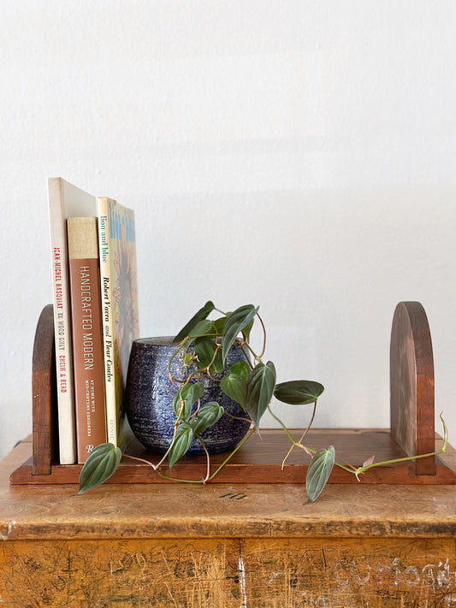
| distance from camera to the book at pixel (58, 218) | 0.900 metres. |
| Distance (the book at pixel (58, 218), the point at (74, 380)) | 0.174 metres. |
| measured depth of the potted plant at pixel (233, 383) | 0.870 metres. |
| less depth (the point at (186, 84) vs the point at (74, 380)) | The point at (74, 380). |
| which nearer the point at (405, 522) vs the point at (410, 209) | The point at (405, 522). |
